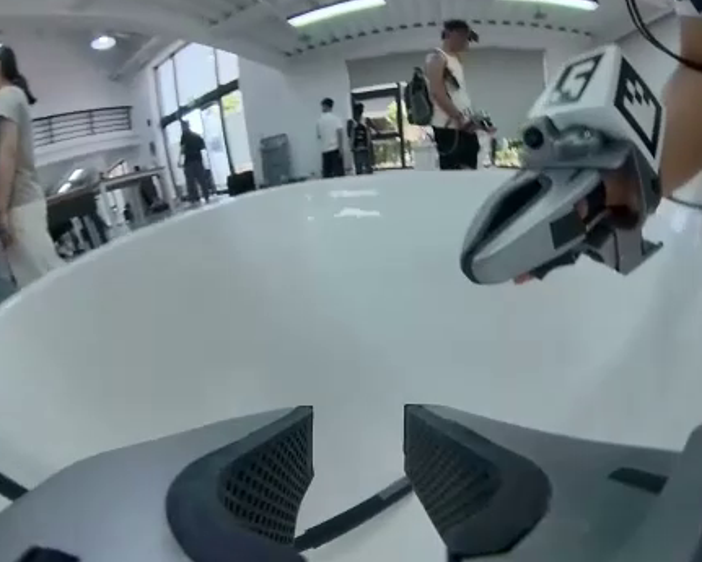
the depth at the spot at pixel 271,96 (metres)? 4.258
How far back from the lens is the spot at pixel 528,132 (metres)? 0.154
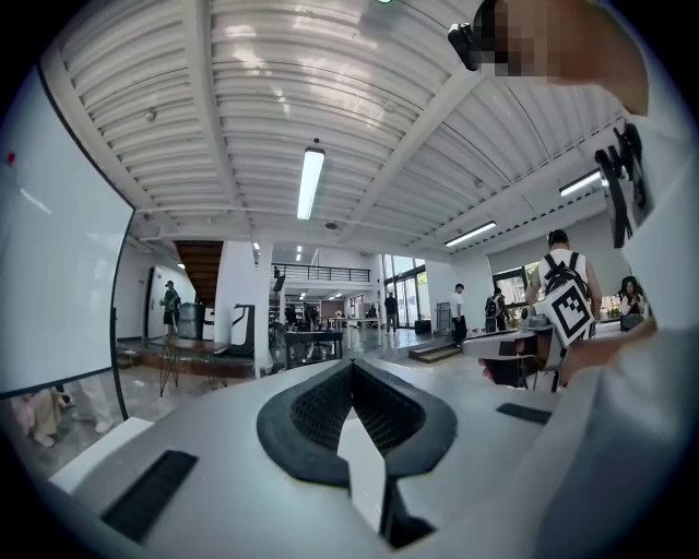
the depth at the spot at pixel 442,189 (metres)? 2.120
How far back from the lens is the spot at pixel 446,238 (metres)? 3.718
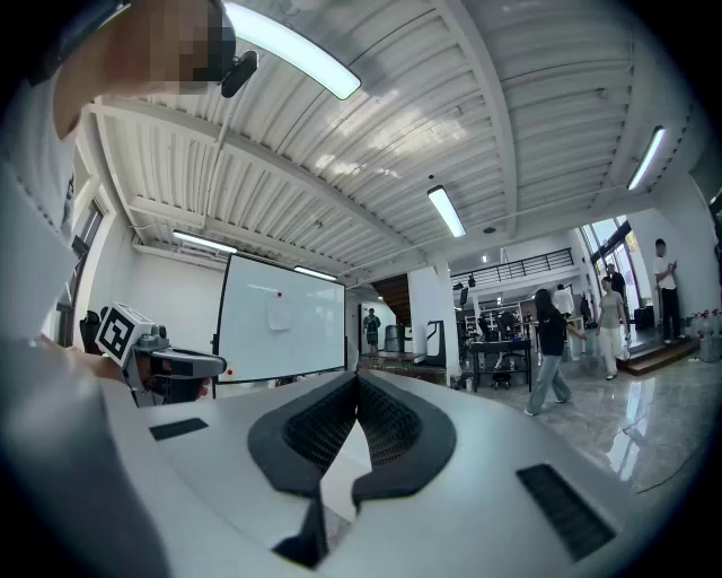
the depth at the spot at pixel 389,138 (metres)? 1.318
How far back from the lens is the spot at pixel 458,255 (metres)? 3.333
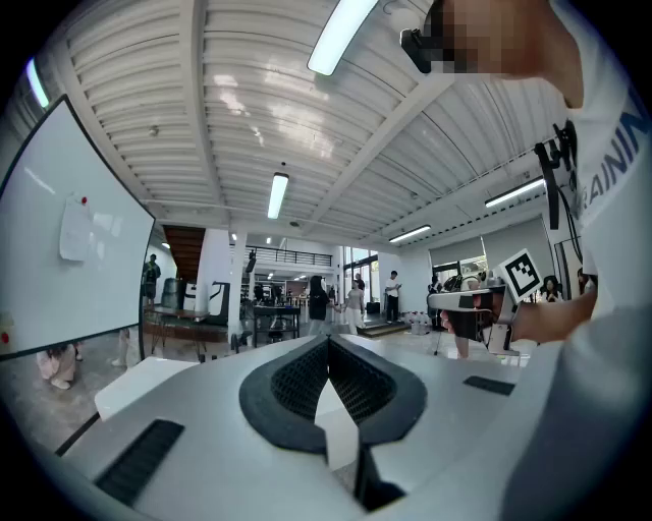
the depth at the spot at pixel 386,192 (metres)? 2.523
How far back from the lens is the spot at pixel 403,259 (metres)? 5.445
